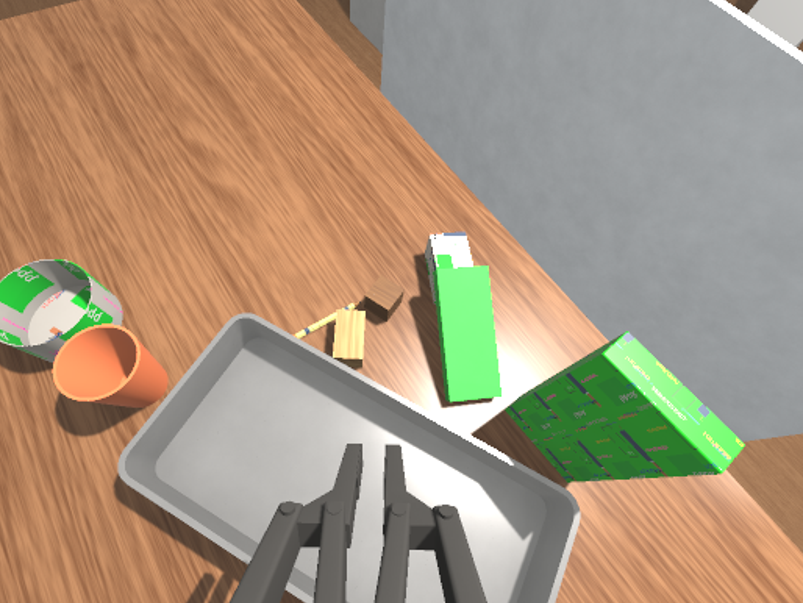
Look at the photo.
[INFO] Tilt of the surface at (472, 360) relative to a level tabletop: 19 degrees
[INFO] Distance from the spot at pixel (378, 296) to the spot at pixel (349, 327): 5.5 cm
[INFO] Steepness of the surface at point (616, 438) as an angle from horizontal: 90 degrees
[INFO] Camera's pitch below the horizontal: 63 degrees
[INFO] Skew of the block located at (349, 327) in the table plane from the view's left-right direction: 89 degrees
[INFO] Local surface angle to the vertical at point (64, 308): 90 degrees
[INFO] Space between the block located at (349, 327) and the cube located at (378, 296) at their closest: 1.6 cm
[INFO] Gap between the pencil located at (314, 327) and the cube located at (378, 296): 0.7 cm
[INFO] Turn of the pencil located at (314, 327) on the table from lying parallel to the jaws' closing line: 34 degrees
